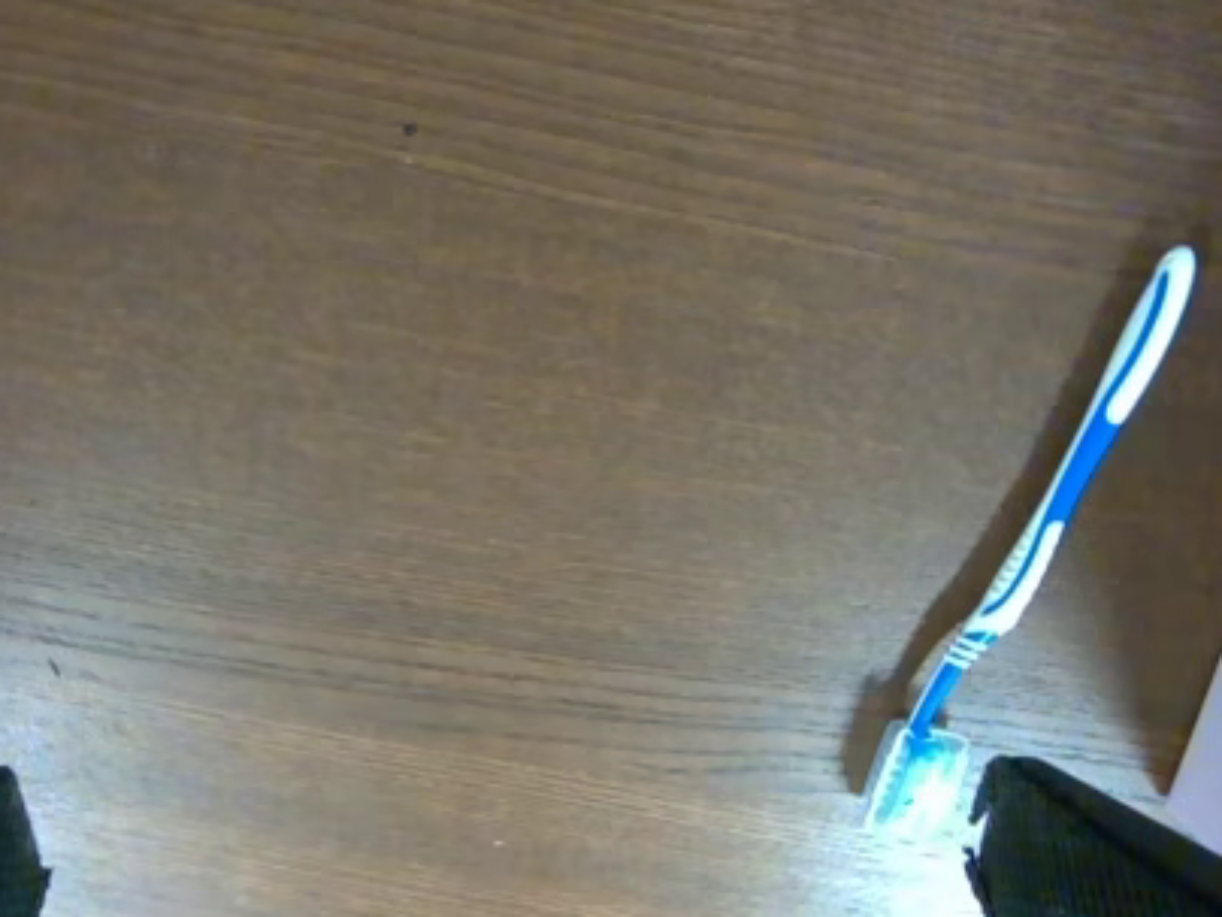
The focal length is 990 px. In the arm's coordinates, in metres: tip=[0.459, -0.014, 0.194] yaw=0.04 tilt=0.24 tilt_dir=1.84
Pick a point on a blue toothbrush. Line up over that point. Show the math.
Blue toothbrush: at (914, 785)
Spot straight below the gripper: (553, 433)
Offset right in the image ≈ 0.113 m
Offset up in the image ≈ -0.108 m
Image right, in the arm's axes = (cos(yaw), sin(yaw)) = (cos(0.04), sin(0.04)) = (0.999, 0.040)
Image up, in the arm's axes = (-sin(yaw), cos(yaw)) = (-0.040, 0.999)
Move = offset right * image right + offset up * image up = 0.113 * (0.999, 0.040) + (-0.108) * (-0.040, 0.999) = (0.117, -0.103) m
Target = tip + move = (0.459, -0.014) + (0.117, -0.103) = (0.576, -0.117) m
Distance to move = sqrt(0.117^2 + (-0.103)^2) = 0.156 m
Lined up before the move (within 0.02 m)? 0.156 >= 0.02, so no
